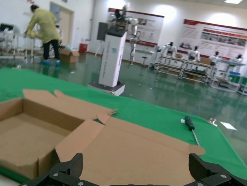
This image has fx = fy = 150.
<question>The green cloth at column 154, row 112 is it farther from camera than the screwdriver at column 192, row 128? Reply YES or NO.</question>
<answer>YES.</answer>
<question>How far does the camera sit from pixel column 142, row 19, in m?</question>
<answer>Maybe 6.436 m.</answer>
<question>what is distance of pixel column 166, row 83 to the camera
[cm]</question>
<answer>Estimated at 481.9 cm.</answer>
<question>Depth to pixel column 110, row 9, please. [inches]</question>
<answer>Roughly 260.5 in.</answer>
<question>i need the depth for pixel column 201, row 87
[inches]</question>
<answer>Maybe 206.4 in.</answer>
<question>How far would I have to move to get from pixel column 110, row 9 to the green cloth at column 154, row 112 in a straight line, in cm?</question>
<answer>Somewhere around 706.9 cm.</answer>
